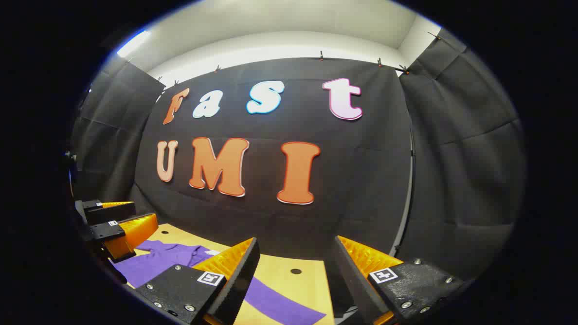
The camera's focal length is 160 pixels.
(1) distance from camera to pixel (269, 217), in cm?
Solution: 68 centimetres.
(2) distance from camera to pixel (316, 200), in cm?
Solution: 65 centimetres.
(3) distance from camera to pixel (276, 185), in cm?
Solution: 66 centimetres.
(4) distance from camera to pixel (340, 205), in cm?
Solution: 63 centimetres.
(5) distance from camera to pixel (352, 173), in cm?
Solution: 62 centimetres.
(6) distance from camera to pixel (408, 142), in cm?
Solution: 58 centimetres.
